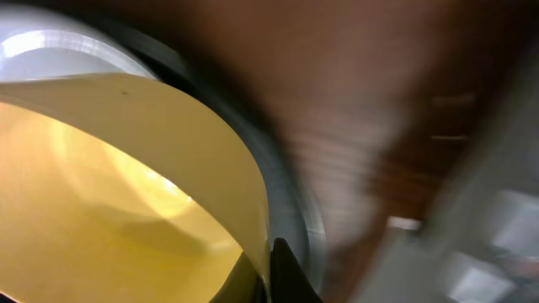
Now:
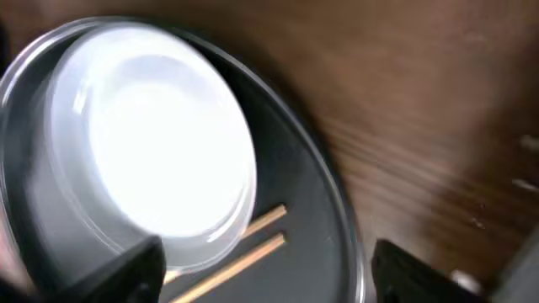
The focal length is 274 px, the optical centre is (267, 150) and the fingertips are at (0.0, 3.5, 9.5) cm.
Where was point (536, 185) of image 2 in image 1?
[446, 136]
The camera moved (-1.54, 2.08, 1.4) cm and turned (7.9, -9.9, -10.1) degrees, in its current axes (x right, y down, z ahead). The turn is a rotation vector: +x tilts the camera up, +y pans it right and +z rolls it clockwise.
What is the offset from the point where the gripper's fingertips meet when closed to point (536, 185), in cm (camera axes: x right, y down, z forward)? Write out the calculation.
Match in image 1: (446, 136)
Lens distortion: small
Corrected for the turn = (446, 136) rotated by (-7.9, 9.9, 10.1) degrees = (522, 216)
Disparity in y = 216 - 185 = 31 px
Pixels from centre = 216 - 150 = 66 px
Depth = (focal length * move down - pixels from centre * move ahead) / disparity = (274 * 2.08 - 66 * 1.4) / 31 = (569.92 - 92.4) / 31 = 477.52 / 31 = 15.4 cm
Right of the camera ~ 15.3 cm
Down from the camera ~ 2.0 cm
From the fingertips = (right, down, depth) - fingertips = (15.3, 2.0, 15.4) - (0.0, 3.5, 9.5) = (15.3, -1.5, 5.9) cm
Is that point where the fingertips would close? no
